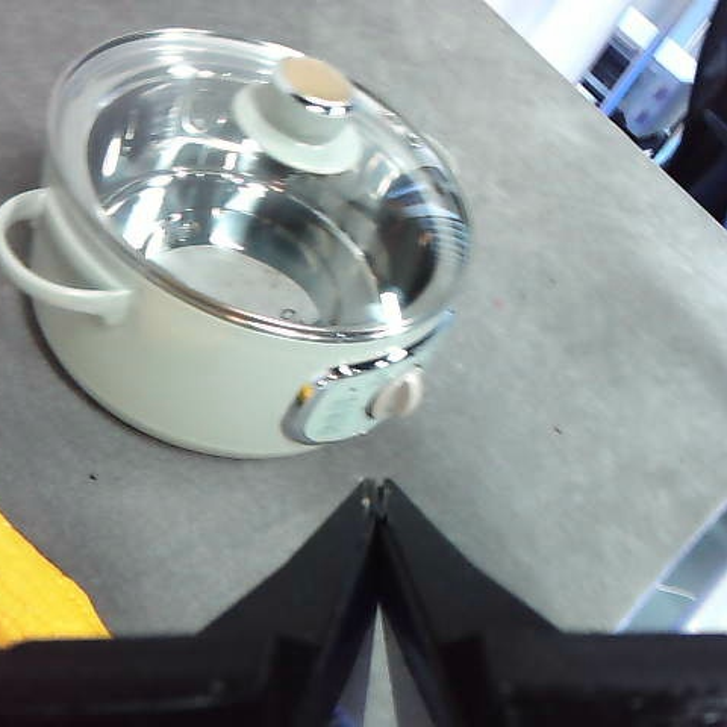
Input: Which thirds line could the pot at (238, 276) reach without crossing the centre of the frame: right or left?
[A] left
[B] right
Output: [A] left
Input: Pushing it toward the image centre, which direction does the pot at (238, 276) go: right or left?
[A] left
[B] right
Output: [B] right
